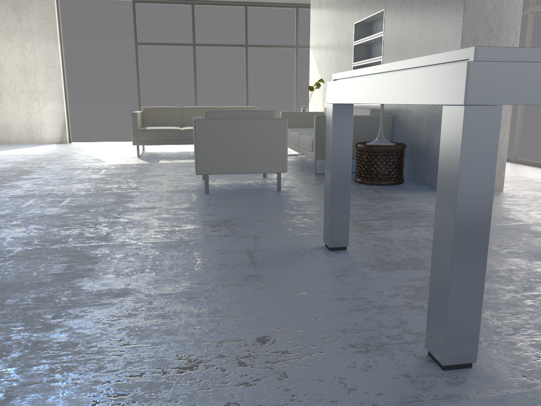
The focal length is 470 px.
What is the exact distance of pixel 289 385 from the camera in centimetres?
122

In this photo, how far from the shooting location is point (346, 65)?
6139 mm

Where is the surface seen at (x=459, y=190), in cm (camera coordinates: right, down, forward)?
(47, -3, 118)

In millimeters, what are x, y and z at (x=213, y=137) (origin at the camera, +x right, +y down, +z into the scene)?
(-452, -518, 3691)

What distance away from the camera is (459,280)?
1.23 metres

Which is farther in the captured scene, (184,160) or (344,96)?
(184,160)

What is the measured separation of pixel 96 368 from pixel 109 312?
0.36 meters

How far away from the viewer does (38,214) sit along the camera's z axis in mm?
3082

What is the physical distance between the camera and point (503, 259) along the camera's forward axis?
2199 millimetres

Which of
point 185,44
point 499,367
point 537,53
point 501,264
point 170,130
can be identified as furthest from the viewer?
point 185,44

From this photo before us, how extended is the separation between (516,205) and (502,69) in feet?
8.29

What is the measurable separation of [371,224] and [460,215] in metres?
1.65

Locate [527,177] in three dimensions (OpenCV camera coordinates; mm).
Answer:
(2500, -244, 4557)

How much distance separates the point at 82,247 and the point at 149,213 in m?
0.75

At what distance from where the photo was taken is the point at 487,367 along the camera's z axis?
131 cm

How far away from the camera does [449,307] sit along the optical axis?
1.24 metres

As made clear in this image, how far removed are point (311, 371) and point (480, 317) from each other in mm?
481

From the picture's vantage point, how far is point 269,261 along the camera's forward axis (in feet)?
7.15

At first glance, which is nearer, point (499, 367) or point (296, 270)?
point (499, 367)

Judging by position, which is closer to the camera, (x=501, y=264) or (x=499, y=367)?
(x=499, y=367)

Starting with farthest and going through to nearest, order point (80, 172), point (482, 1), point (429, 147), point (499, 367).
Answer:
point (80, 172) → point (429, 147) → point (482, 1) → point (499, 367)

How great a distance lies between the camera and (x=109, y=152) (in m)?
6.89

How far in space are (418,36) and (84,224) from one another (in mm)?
3251
